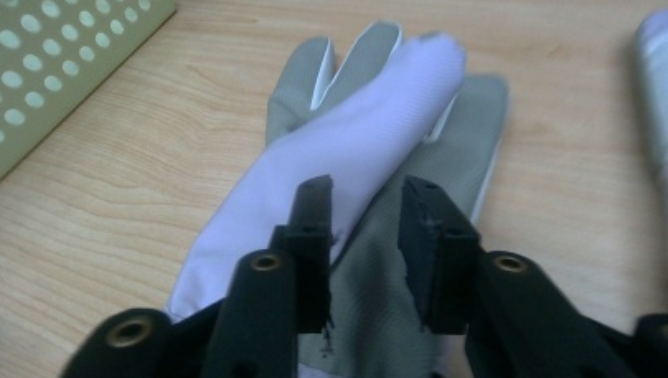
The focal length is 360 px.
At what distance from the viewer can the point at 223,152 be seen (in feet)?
0.654

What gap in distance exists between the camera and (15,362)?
15.0cm

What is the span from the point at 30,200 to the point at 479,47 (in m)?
0.275

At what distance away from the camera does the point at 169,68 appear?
25.0cm

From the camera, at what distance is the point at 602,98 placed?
0.598 feet

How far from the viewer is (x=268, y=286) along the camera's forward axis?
6.3 centimetres

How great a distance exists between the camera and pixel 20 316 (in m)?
0.161

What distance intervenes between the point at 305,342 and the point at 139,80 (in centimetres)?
22.3

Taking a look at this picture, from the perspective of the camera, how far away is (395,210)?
0.128 metres

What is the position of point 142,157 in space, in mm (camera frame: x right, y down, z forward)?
(-111, -18, 205)

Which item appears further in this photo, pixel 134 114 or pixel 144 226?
pixel 134 114

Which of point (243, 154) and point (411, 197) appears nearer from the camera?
point (411, 197)

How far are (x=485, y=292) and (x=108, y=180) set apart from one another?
20.7 cm

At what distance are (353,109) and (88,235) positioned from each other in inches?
5.93

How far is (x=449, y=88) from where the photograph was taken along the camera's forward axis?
0.129 meters

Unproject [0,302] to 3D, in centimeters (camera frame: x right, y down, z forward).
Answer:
(-15.7, 5.4, 16.6)

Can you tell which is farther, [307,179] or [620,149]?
[620,149]
